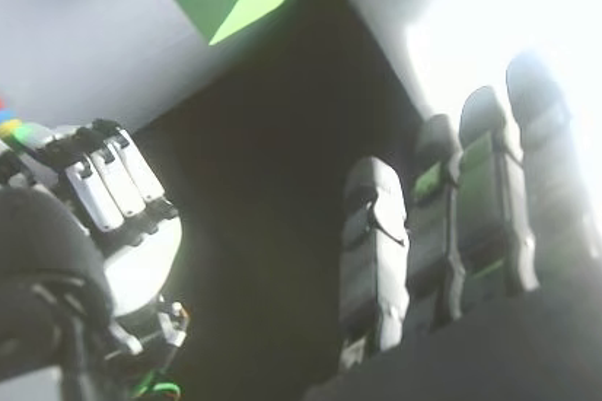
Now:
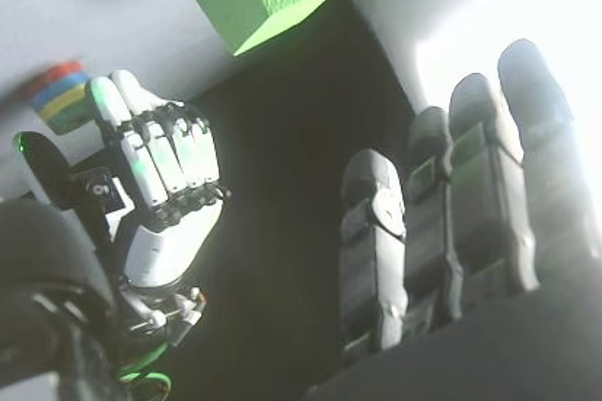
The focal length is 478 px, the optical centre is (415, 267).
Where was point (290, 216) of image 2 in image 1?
[290, 211]
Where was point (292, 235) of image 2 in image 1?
[293, 230]
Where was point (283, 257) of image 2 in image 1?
[286, 252]
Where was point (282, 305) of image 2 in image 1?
[287, 300]
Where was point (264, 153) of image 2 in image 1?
[261, 149]
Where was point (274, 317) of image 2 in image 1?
[280, 312]
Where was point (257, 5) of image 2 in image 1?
out of view
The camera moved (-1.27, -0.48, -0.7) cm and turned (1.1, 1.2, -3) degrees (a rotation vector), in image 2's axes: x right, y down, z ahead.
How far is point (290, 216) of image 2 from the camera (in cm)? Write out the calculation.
In image 1: (290, 211)
Lens distortion: small
Without the rotation = (290, 211) rotated by (-1.1, -1.2, 3) degrees = (282, 213)
Disparity in x = 282 - 290 = -8 px, too small to triangulate
Depth ≈ 91.5 cm
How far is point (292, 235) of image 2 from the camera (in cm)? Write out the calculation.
In image 1: (293, 230)
Lens distortion: small
Without the rotation = (293, 230) rotated by (-1.1, -1.2, 3) degrees = (284, 232)
Disparity in x = 284 - 292 = -8 px, too small to triangulate
Depth ≈ 91.5 cm
